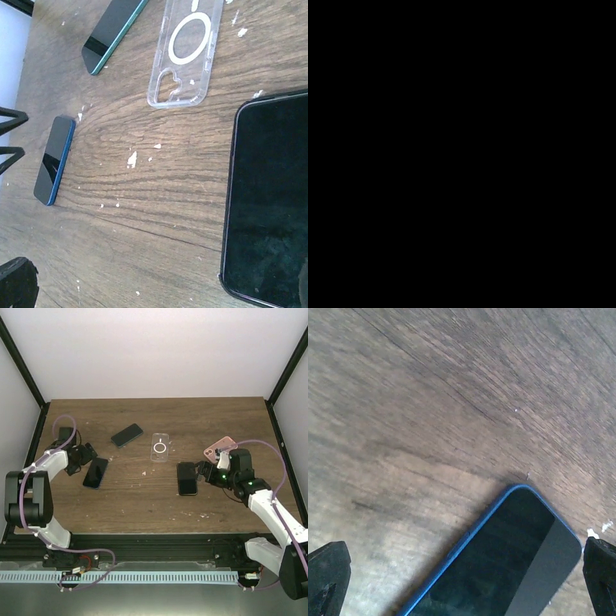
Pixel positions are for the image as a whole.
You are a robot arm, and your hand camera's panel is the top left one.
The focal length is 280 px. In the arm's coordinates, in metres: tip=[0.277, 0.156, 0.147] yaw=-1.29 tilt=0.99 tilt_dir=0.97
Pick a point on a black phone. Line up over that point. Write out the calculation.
Black phone: pixel (284, 199)
Where the gripper would land: (299, 263)
Error right in the picture ≈ -0.006 m
Error up in the picture ≈ 0.042 m
Picture right, in the arm's axes = (cos(yaw), sin(yaw)) = (cos(-1.29), sin(-1.29)) = (0.277, -0.961)
Picture up, in the arm's axes = (-sin(yaw), cos(yaw)) = (0.961, 0.277)
Move = error right × picture right + error up × picture up = -0.006 × (0.277, -0.961) + 0.042 × (0.961, 0.277) = (0.039, 0.017) m
New position = tip + move = (0.277, 0.156) + (0.039, 0.017) = (0.316, 0.173) m
Length of the move = √(0.039² + 0.017²) = 0.043 m
Lined up before the move (within 0.02 m)? 0.043 ≥ 0.02, so no
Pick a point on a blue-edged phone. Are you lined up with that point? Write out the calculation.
Blue-edged phone: pixel (54, 159)
Where the gripper would land: (299, 263)
Error right in the picture ≈ -0.371 m
Error up in the picture ≈ 0.150 m
Picture right, in the arm's axes = (cos(yaw), sin(yaw)) = (cos(-1.29), sin(-1.29)) = (0.277, -0.961)
Picture up, in the arm's axes = (-sin(yaw), cos(yaw)) = (0.961, 0.277)
Move = error right × picture right + error up × picture up = -0.371 × (0.277, -0.961) + 0.150 × (0.961, 0.277) = (0.041, 0.398) m
New position = tip + move = (0.277, 0.156) + (0.041, 0.398) = (0.318, 0.554) m
Length of the move = √(0.041² + 0.398²) = 0.400 m
Lined up (within 0.02 m)? 0.400 ≥ 0.02, so no
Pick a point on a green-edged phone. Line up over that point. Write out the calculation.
Green-edged phone: pixel (111, 32)
Where the gripper would land: (299, 263)
Error right in the picture ≈ -0.221 m
Error up in the picture ≈ 0.306 m
Picture right, in the arm's axes = (cos(yaw), sin(yaw)) = (cos(-1.29), sin(-1.29)) = (0.277, -0.961)
Picture up, in the arm's axes = (-sin(yaw), cos(yaw)) = (0.961, 0.277)
Move = error right × picture right + error up × picture up = -0.221 × (0.277, -0.961) + 0.306 × (0.961, 0.277) = (0.233, 0.297) m
New position = tip + move = (0.277, 0.156) + (0.233, 0.297) = (0.510, 0.453) m
Length of the move = √(0.233² + 0.297²) = 0.377 m
Lined up before the move (within 0.02 m)? 0.377 ≥ 0.02, so no
